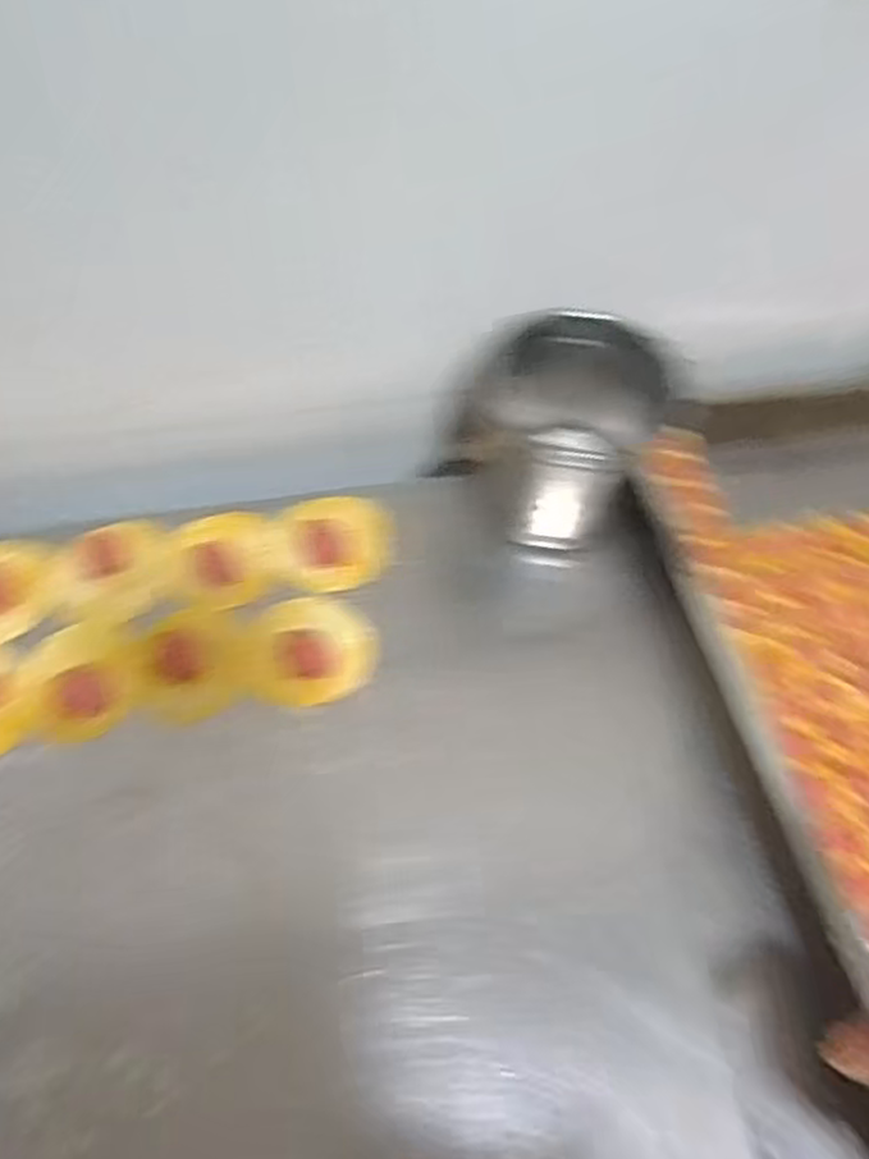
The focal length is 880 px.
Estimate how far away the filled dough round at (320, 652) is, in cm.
61.9
